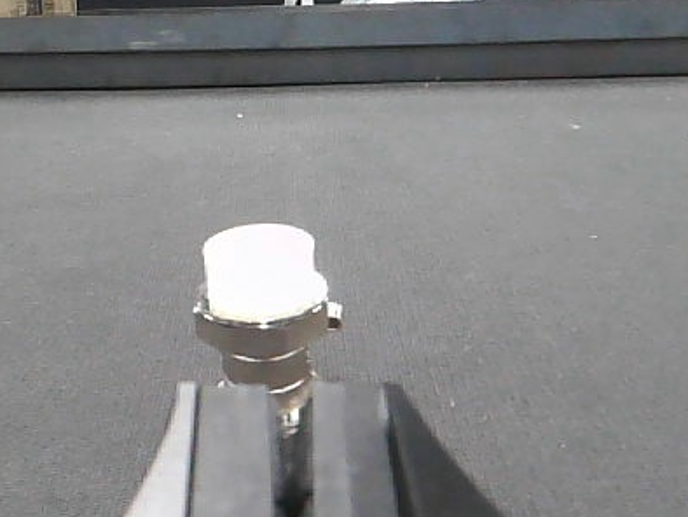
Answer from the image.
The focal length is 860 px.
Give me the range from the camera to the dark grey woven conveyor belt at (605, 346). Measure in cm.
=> 43.8 cm.
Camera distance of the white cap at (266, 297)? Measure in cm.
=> 29.5 cm.
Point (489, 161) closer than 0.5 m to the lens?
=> Nope.
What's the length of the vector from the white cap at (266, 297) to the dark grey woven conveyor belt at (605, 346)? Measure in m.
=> 0.212 m.
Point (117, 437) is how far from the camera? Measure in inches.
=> 14.6 in.
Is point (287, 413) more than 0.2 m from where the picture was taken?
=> Yep.
